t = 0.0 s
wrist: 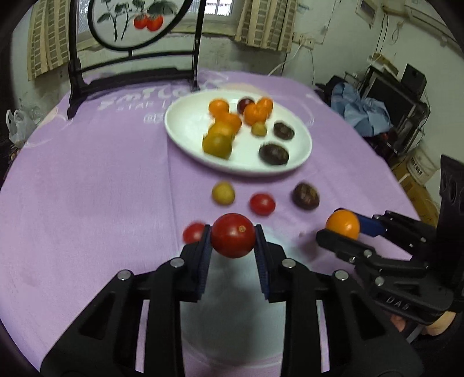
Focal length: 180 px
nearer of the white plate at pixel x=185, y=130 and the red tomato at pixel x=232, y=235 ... red tomato
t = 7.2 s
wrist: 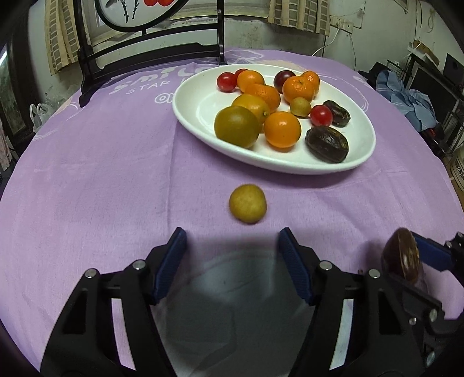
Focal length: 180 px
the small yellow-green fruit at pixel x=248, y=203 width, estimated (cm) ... 2.6
